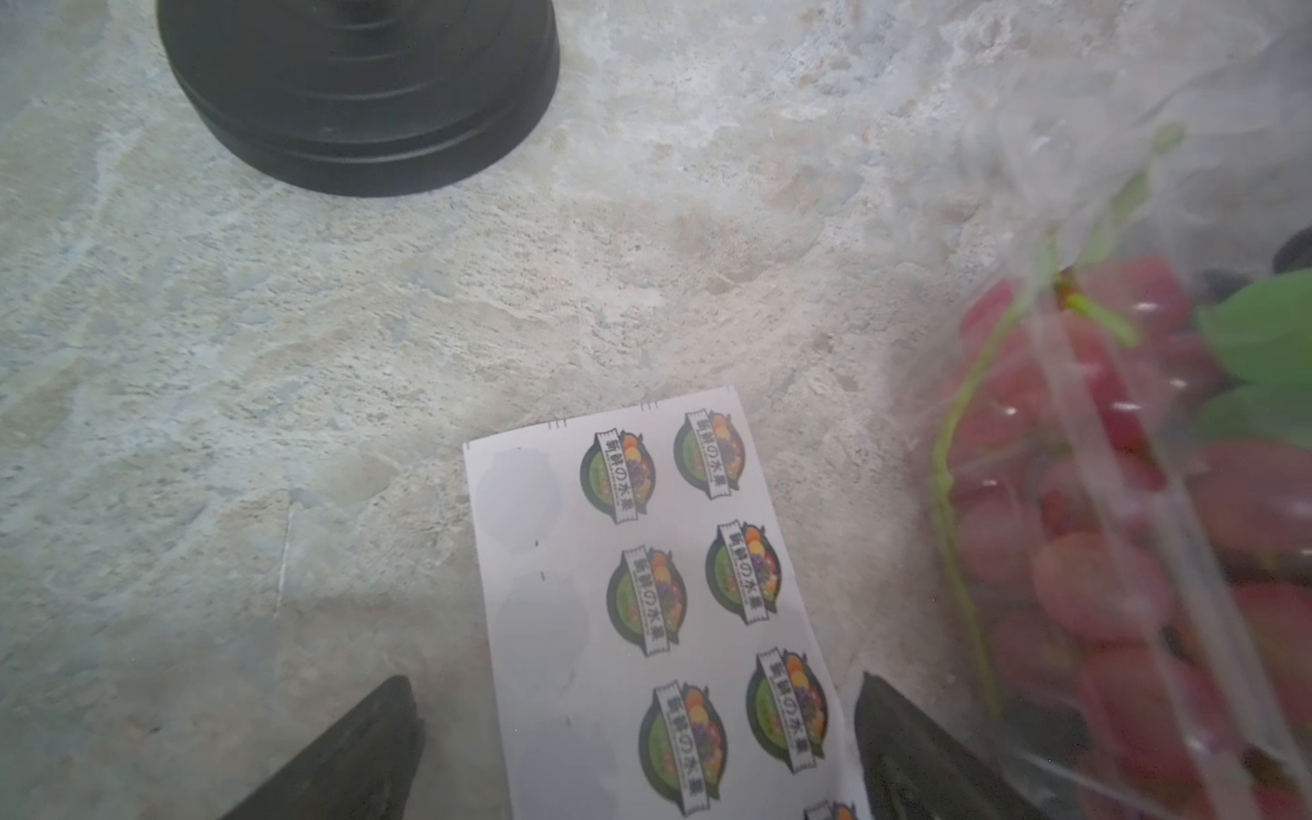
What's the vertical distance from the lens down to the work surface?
It's 114mm up.

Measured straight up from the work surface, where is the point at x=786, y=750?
Its height is 0mm.

